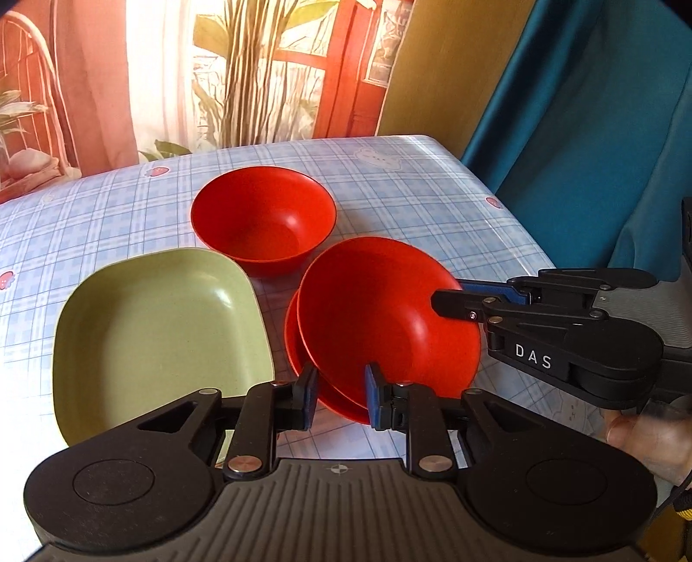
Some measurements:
| viewer distance to the spot at (x=222, y=351) | 0.203 metres |
| spatial distance the spot at (x=222, y=351) to the spot at (x=171, y=65) | 0.360 metres |
| the spot at (x=470, y=165)/the spot at (x=271, y=119) farther from lens | the spot at (x=470, y=165) |
| closer: the spot at (x=256, y=393) or the spot at (x=123, y=270) | the spot at (x=256, y=393) |
| the spot at (x=137, y=173) observed depth | 0.305 metres |
| camera depth of the spot at (x=171, y=65) | 0.294 metres |
